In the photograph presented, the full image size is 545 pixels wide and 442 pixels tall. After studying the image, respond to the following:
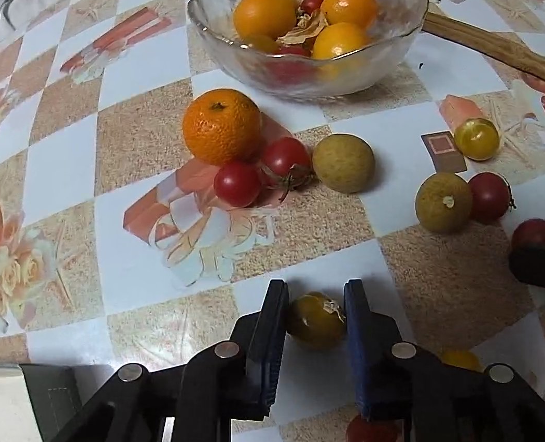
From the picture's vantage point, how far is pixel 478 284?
12.1 cm

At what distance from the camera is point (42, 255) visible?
0.491 ft

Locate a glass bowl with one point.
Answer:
[210,25]

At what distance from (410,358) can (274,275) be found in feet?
0.238

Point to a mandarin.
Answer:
[221,126]

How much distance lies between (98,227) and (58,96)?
0.130 m

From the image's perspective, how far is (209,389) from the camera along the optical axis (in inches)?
2.67

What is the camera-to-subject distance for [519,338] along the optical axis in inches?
4.31

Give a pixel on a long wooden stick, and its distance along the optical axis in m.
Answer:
(536,66), 0.153 m

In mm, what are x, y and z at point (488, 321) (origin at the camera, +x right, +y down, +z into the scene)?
(95, 47, 115)

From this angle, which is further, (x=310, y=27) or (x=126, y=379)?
(x=310, y=27)

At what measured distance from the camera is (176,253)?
142 millimetres

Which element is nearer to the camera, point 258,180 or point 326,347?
point 326,347

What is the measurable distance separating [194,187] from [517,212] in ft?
0.545

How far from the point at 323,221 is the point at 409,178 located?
4.8 centimetres

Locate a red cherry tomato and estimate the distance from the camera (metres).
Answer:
(532, 233), 0.104 metres

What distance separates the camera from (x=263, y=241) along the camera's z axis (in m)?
0.140

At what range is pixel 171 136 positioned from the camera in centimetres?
16.5

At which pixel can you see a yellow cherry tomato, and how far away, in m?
(316, 321), 0.108 m

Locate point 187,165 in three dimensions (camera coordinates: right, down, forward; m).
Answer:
(-0.043, -0.028, 0.157)

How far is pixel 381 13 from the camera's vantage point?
154 millimetres

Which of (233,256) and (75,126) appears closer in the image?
(233,256)
